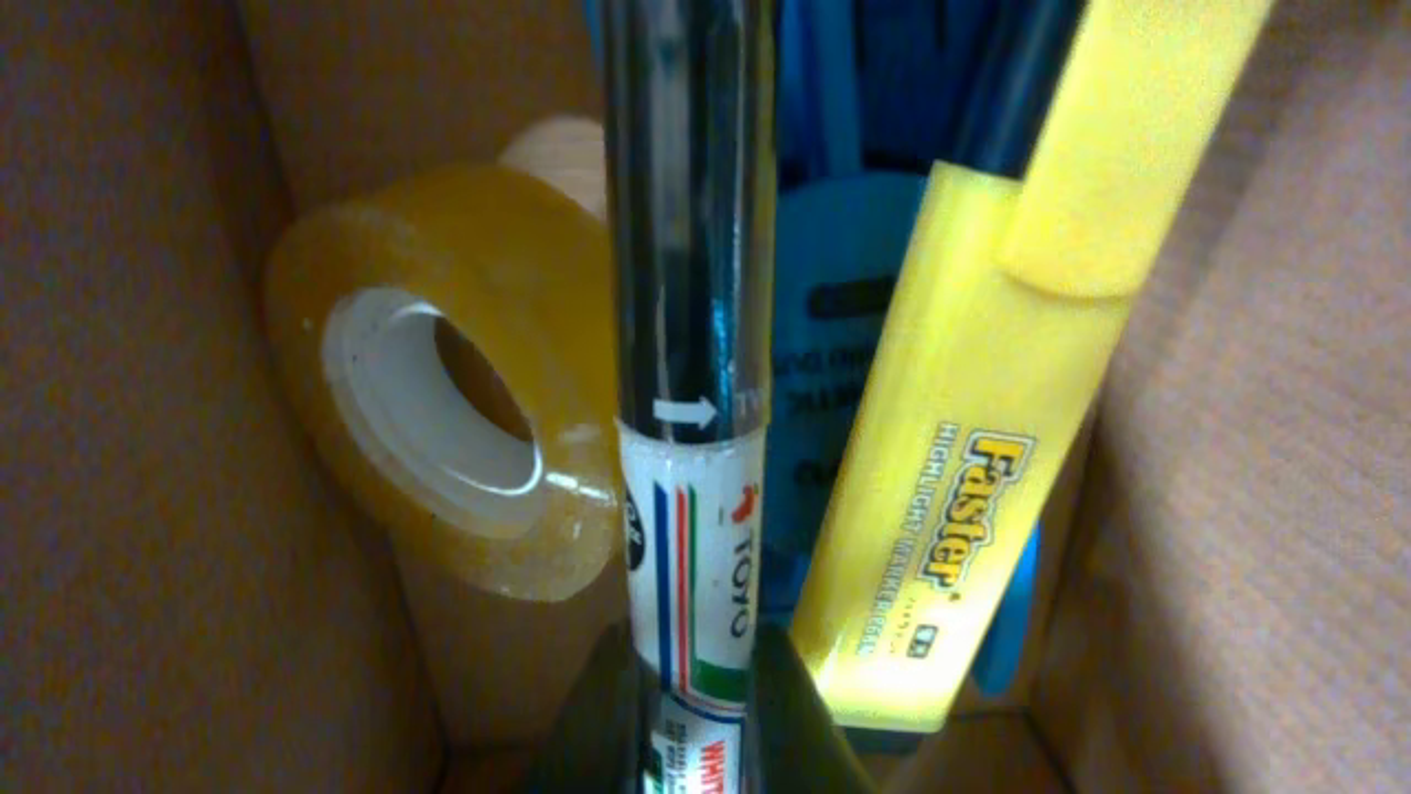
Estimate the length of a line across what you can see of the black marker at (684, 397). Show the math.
Actual span: about 1.4 cm
Opposite edges: (618, 397), (768, 397)
Span in pixels = 768 - 618 = 150 px
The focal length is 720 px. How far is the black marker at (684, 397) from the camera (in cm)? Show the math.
Depth = focal length * actual span / span in pixels = 720 * 1.4 / 150 = 6.7 cm
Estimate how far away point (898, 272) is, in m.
0.084
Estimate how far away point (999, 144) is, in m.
0.071
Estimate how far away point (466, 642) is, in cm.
14.3
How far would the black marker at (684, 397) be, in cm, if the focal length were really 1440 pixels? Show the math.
Depth = focal length * actual span / span in pixels = 1440 * 1.4 / 150 = 13.4 cm
